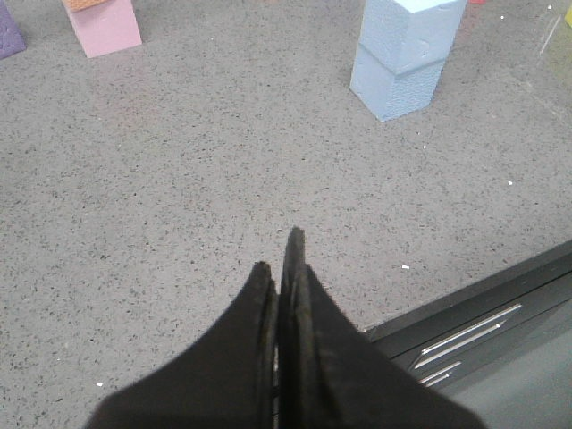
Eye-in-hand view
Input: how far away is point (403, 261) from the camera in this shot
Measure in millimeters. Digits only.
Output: 342
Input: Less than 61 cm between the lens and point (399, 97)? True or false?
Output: true
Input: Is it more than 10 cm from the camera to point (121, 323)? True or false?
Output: true
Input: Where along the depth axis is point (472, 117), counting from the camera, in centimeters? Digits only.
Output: 45
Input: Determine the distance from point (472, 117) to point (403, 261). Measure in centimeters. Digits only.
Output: 19
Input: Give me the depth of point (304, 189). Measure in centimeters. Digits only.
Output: 38
